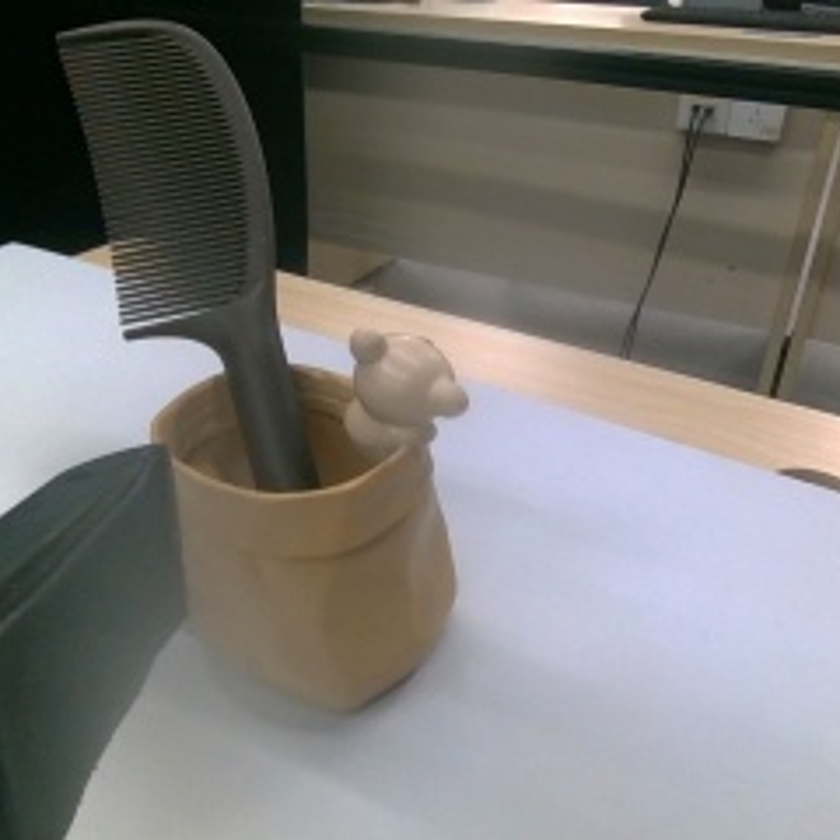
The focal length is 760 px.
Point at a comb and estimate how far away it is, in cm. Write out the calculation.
Location: (159, 99)
Endpoints: (118, 276), (275, 241)
Apparent span = sqrt((275 - 118)**2 + (276 - 241)**2) = 161 px
True span ~ 4.8 cm
Depth = focal length * true span / apparent span = 760 * 4.8 / 161 = 22.7 cm
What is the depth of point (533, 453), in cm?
33.9
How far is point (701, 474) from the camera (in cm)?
32.8
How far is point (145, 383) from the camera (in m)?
0.38
